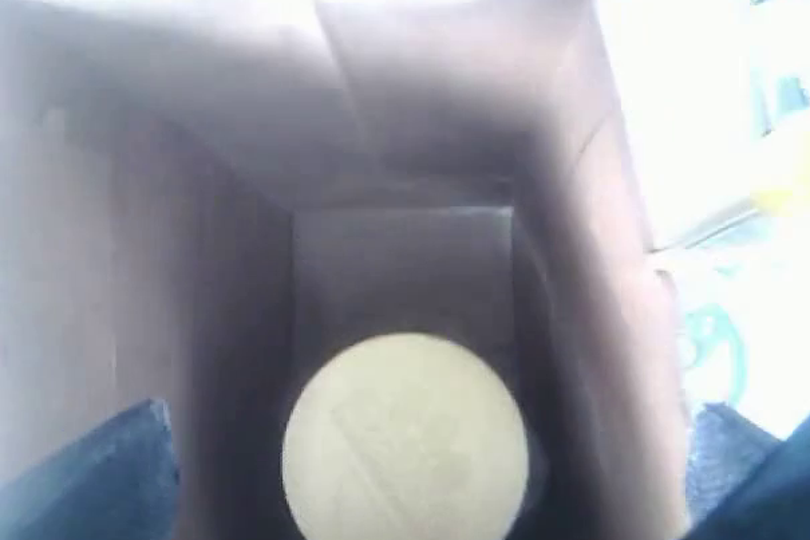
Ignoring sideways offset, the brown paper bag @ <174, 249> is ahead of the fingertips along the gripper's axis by 14 centimeters.
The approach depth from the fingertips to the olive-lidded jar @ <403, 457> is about 11 centimeters.
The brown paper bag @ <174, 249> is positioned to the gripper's left.
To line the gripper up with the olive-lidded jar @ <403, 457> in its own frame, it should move 1 centimeter left and 8 centimeters down.
